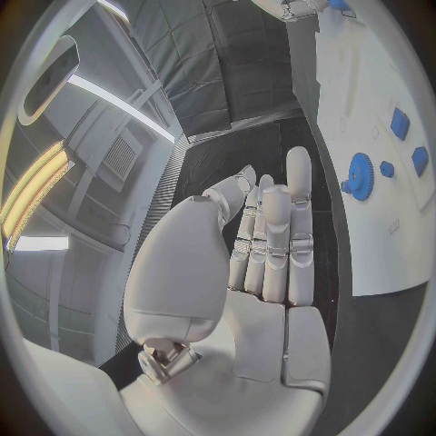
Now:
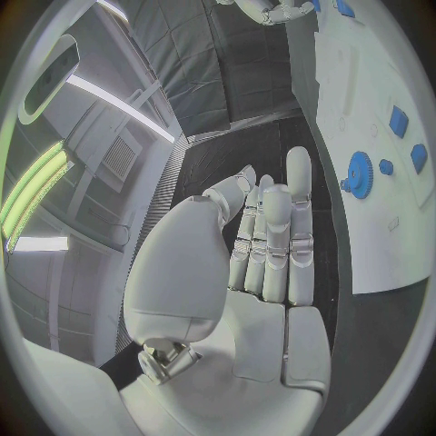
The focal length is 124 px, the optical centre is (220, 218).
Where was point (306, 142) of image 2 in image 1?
[306, 142]
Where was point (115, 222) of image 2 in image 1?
[116, 221]
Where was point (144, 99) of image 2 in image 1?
[145, 99]
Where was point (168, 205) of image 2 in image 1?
[168, 205]
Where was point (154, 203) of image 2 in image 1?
[155, 202]
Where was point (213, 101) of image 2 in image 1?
[214, 101]
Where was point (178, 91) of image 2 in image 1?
[179, 91]
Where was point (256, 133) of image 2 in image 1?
[257, 133]
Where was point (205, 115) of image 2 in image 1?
[206, 115]
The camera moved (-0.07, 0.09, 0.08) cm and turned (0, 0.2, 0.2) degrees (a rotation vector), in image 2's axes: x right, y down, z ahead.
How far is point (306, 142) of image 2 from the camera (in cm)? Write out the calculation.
Same point in image 1: (306, 142)
Lens distortion: too large to triangulate
Depth by eye ~ 72.9 cm
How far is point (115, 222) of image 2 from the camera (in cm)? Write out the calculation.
Same point in image 1: (116, 221)
Lens distortion: too large to triangulate
Depth by eye ~ 129.9 cm
